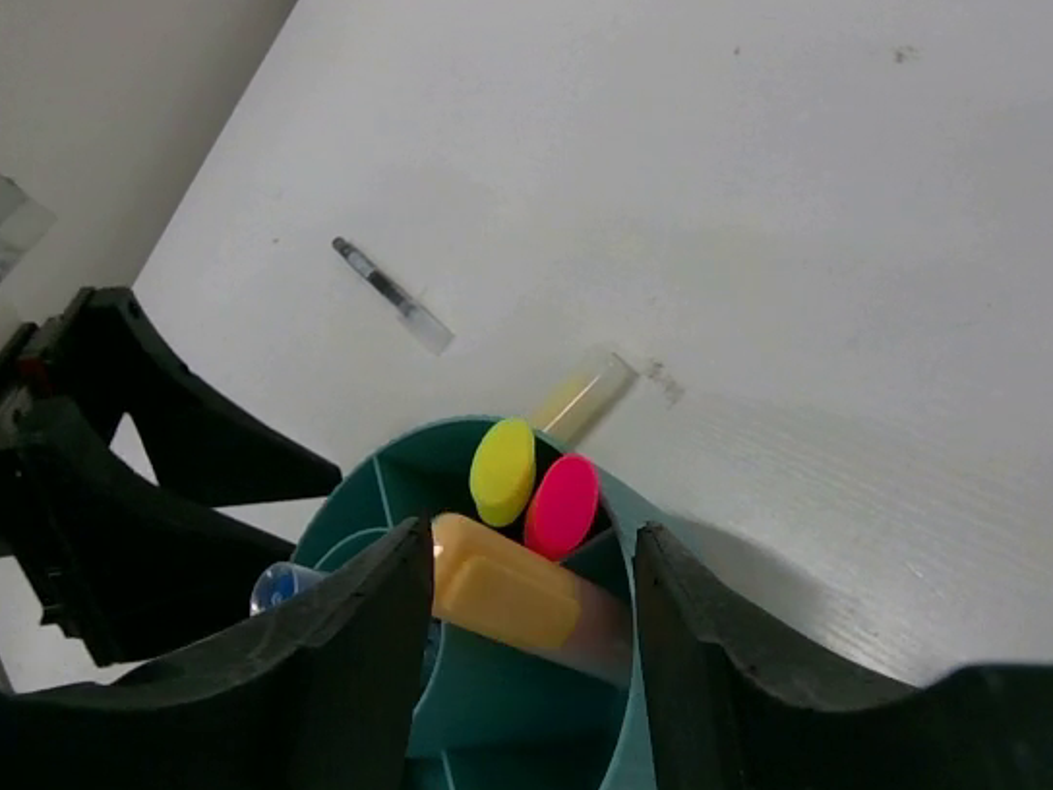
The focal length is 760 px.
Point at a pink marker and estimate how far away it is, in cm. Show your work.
Location: (564, 508)
Edge pixels: (536, 493), (594, 522)
Span in pixels = sqrt((594 - 536)^2 + (522 - 493)^2) = 65 px
Real span: about 1.6 cm
Depth = focal length * real span / span in pixels = 760 * 1.6 / 65 = 18.7 cm
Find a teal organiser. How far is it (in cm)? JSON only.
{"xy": [529, 789], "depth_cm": 22.9}
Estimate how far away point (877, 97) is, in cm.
31.4
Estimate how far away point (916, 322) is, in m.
0.274
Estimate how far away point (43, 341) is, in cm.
26.0
